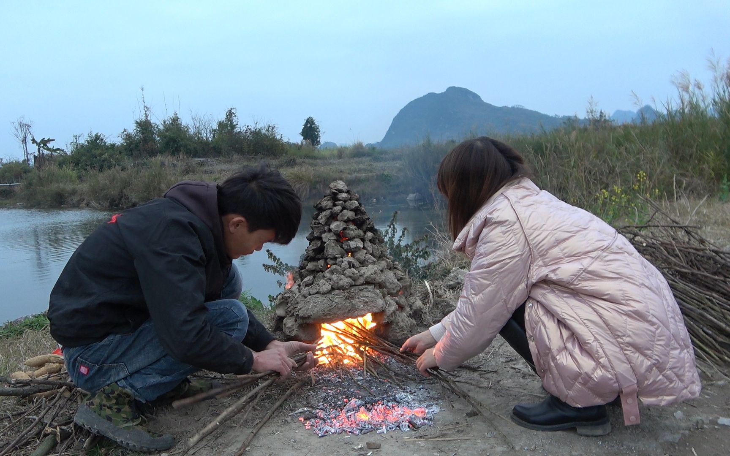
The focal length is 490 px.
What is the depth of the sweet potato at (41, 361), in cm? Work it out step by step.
Edge pixels: (23, 363), (62, 358)
Actual span ~ 25.3 cm
Span in the image = sqrt((62 - 23)**2 + (363 - 358)**2) = 39 px
Depth = focal length * actual span / span in the image = 490 * 25.3 / 39 = 317.9 cm
